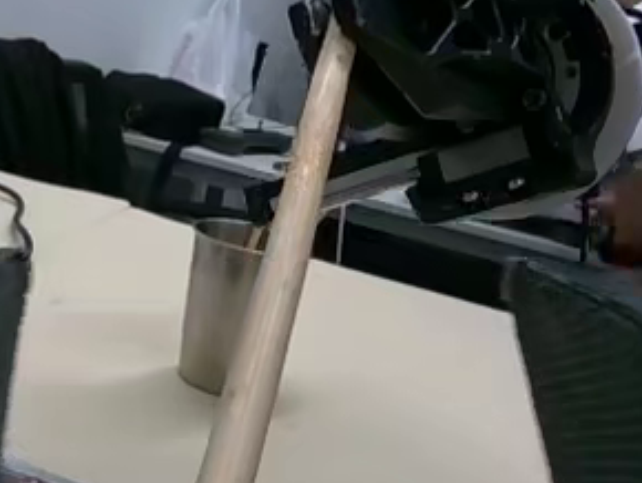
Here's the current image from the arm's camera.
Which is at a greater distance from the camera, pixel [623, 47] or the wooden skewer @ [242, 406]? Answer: pixel [623, 47]
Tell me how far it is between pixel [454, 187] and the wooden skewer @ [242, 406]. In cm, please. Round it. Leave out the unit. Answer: 13
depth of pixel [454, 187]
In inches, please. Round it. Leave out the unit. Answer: 9
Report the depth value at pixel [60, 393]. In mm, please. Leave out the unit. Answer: 421
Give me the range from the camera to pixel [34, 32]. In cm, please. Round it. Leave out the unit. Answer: 116
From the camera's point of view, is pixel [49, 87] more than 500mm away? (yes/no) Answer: Yes
